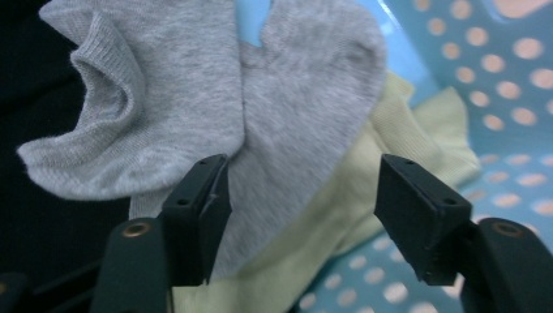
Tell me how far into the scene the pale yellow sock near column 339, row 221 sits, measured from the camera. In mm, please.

The camera is 139 mm from the pale yellow sock near column 339, row 221.

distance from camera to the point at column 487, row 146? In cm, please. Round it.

Around 15 cm.

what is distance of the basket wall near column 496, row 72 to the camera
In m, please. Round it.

Depth: 0.13 m.

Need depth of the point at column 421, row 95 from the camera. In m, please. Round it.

The point at column 421, row 95 sits about 0.16 m away.

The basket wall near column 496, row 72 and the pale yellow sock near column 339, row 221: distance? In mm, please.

My estimate is 104 mm.

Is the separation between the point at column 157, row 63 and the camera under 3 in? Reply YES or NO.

NO

